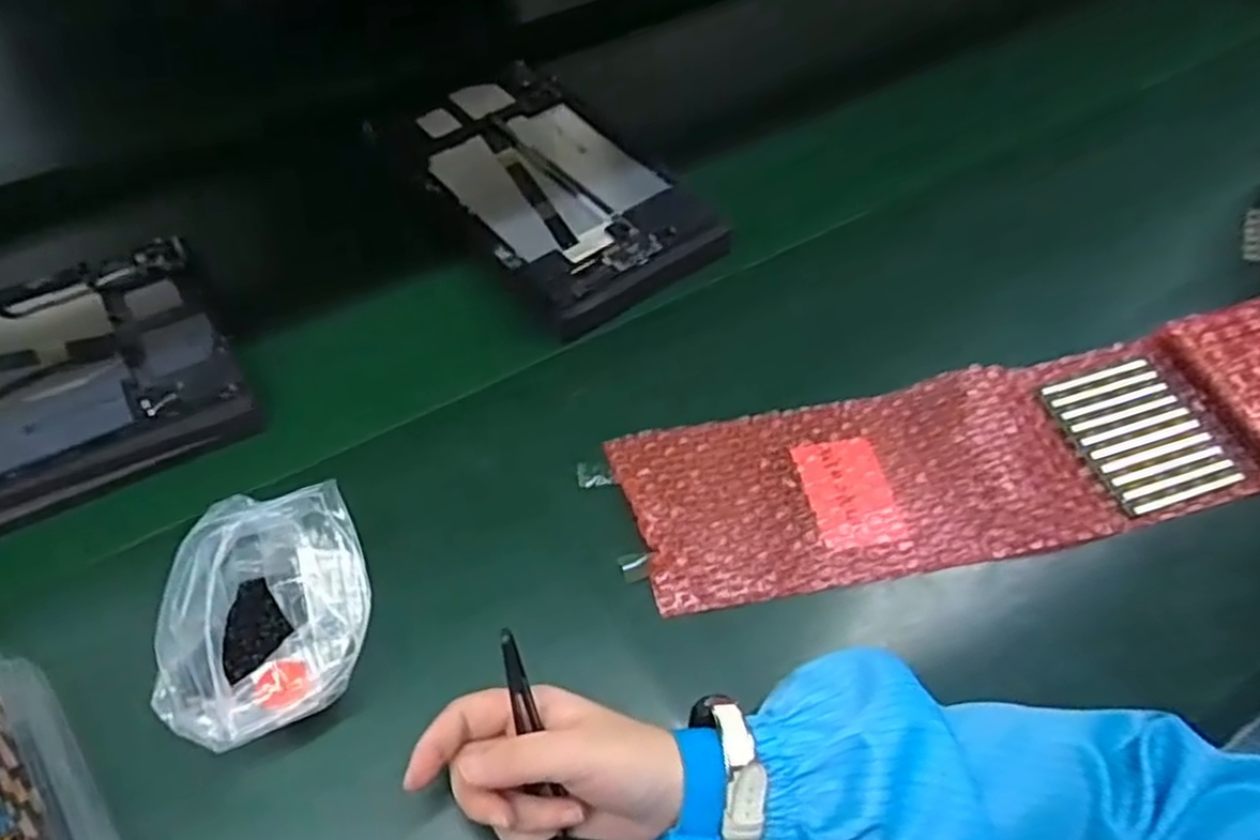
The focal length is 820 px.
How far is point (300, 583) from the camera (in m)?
0.354
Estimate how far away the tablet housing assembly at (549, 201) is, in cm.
60.0
